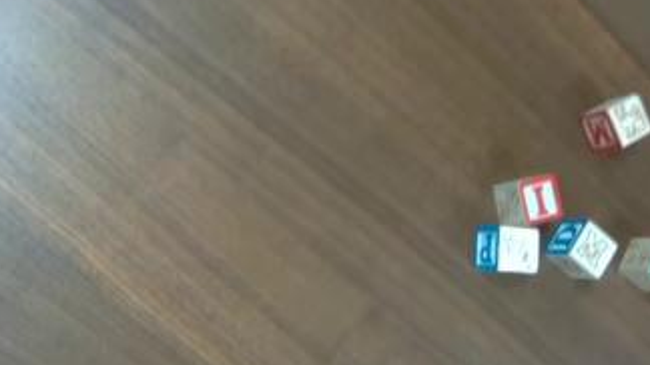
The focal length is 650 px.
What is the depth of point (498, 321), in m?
0.457
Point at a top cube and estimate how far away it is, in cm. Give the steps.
Position in the image: (616, 127)
Endpoints: (605, 102), (627, 145)
Apparent span = √((627 - 605)² + (145 - 102)²) = 48 px
Real span ≈ 3.4 cm
Depth = focal length × real span / apparent span = 650 × 3.4 / 48 = 46.0 cm
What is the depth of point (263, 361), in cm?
41.0
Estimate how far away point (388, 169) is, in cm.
44.4
